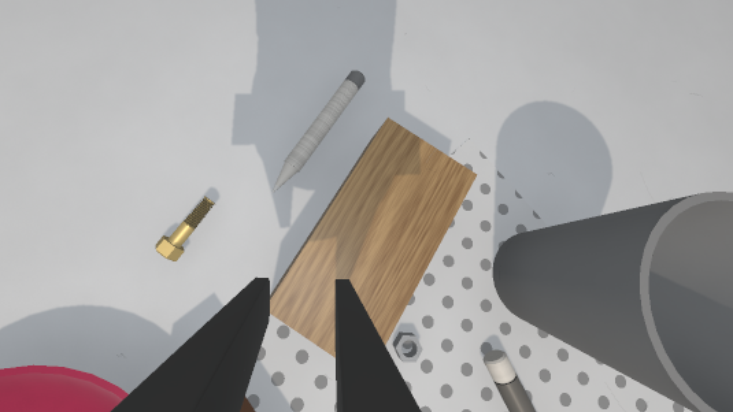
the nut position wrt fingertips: 2.2 in to the right, then 1.9 in down, then 1.8 in forward
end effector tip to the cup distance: 6.6 in
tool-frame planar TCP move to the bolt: 2.6 in to the left, then 0.6 in up
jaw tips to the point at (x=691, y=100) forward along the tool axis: 4.5 in
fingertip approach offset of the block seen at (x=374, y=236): 1.0 in
